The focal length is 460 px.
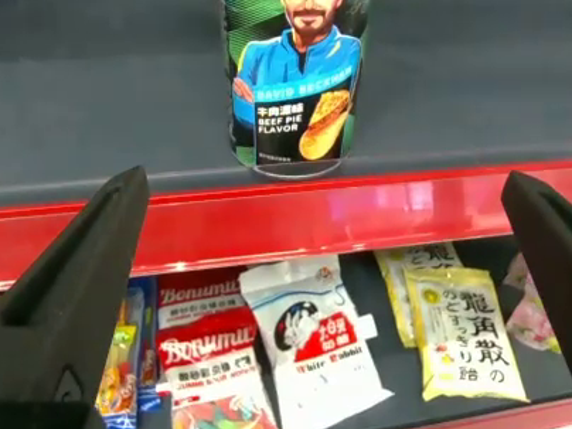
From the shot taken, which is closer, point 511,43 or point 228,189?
point 228,189

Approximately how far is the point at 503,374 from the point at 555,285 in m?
0.564

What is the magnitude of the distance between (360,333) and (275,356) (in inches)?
4.32

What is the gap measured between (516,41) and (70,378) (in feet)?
1.275

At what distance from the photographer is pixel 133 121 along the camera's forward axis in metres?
0.262

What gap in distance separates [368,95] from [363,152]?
0.205 feet

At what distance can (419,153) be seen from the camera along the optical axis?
242 mm

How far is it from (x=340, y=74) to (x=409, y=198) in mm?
73

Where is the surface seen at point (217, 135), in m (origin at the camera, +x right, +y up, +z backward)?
(-0.038, 0.043, -0.254)

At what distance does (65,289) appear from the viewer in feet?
0.288

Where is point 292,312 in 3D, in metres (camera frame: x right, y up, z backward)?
(0.007, -0.122, -0.584)

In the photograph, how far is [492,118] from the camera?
0.897 ft

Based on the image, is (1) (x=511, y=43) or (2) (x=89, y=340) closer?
(2) (x=89, y=340)

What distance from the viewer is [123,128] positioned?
0.839 ft

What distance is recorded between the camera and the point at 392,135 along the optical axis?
256 millimetres

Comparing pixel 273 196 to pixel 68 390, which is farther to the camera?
pixel 273 196

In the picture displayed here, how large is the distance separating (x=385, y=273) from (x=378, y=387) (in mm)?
160

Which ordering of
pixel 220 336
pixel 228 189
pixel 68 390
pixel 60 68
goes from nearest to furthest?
pixel 68 390 → pixel 228 189 → pixel 60 68 → pixel 220 336

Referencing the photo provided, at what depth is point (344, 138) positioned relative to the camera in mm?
227

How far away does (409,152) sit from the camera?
0.797 ft

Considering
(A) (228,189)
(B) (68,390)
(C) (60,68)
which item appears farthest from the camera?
(C) (60,68)

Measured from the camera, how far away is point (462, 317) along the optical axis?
0.624m

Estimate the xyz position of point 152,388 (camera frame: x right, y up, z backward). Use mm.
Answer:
(-158, -205, -550)
